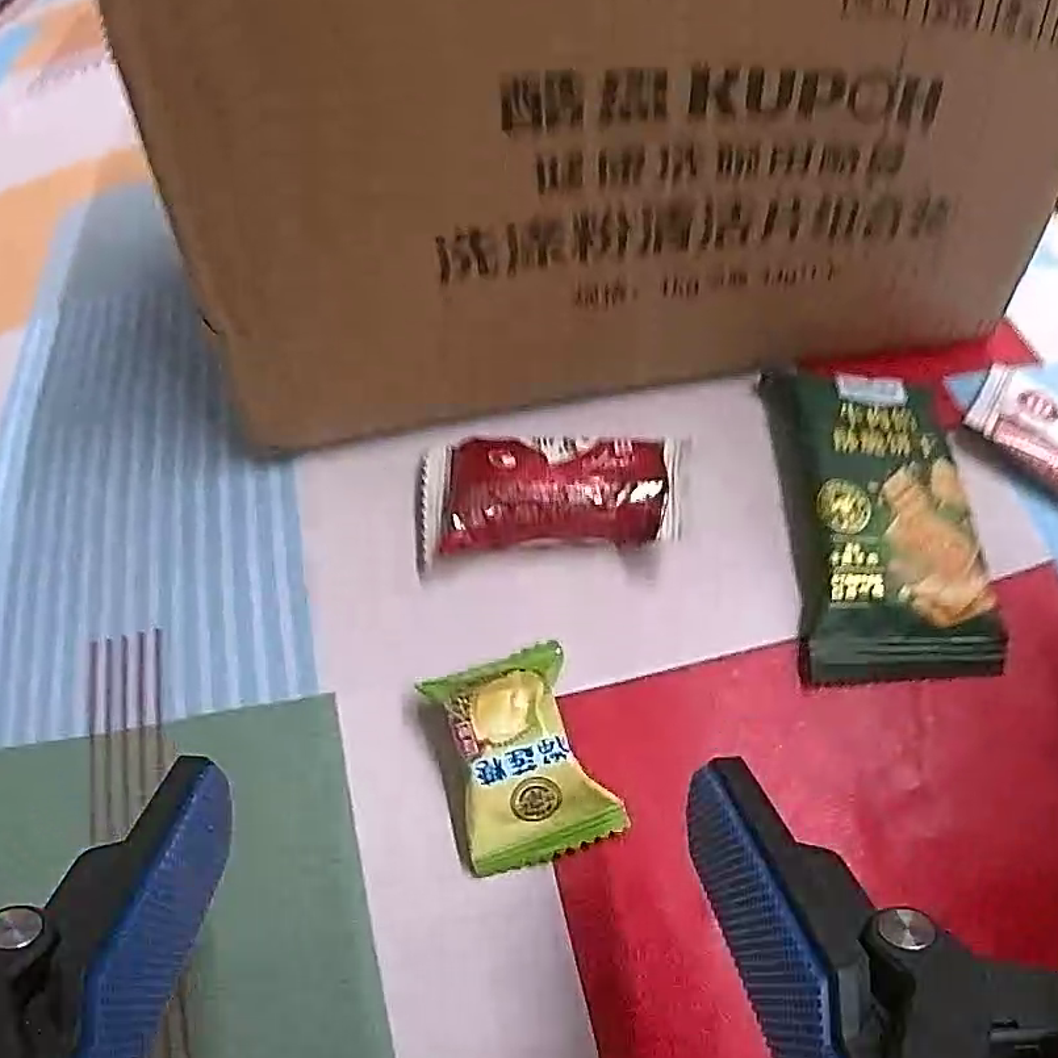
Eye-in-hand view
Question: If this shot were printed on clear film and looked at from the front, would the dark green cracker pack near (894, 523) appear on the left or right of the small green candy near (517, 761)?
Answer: Right

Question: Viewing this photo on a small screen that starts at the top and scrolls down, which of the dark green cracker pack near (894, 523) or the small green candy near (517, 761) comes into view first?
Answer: The dark green cracker pack

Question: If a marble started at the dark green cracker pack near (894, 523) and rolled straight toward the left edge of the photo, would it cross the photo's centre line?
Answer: Yes

